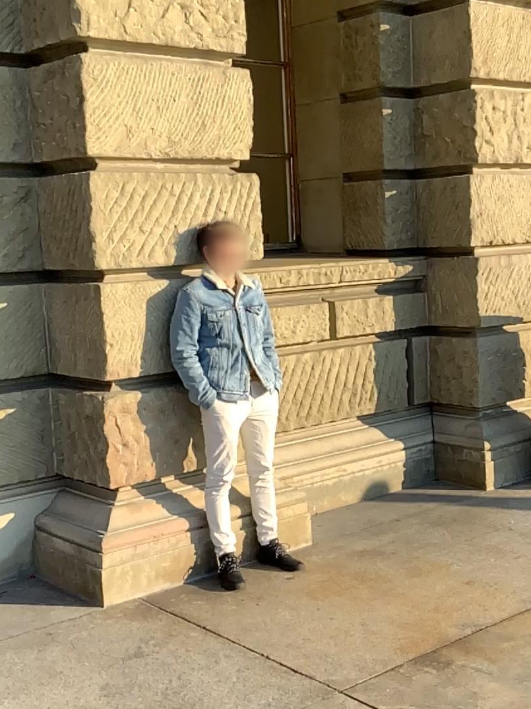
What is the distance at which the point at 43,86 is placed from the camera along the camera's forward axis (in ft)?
16.2

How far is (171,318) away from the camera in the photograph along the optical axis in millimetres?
4972

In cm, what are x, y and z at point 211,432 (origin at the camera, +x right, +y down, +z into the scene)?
(-25, 37, 497)

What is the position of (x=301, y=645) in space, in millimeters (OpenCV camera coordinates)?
(142, 1165, 4204)

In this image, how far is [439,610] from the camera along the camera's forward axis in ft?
14.8

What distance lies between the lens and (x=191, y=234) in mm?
4936

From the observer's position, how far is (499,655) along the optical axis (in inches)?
157

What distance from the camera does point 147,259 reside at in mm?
4946

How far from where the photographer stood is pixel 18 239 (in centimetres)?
506

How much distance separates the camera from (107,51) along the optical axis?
4800 mm

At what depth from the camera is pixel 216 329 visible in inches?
194
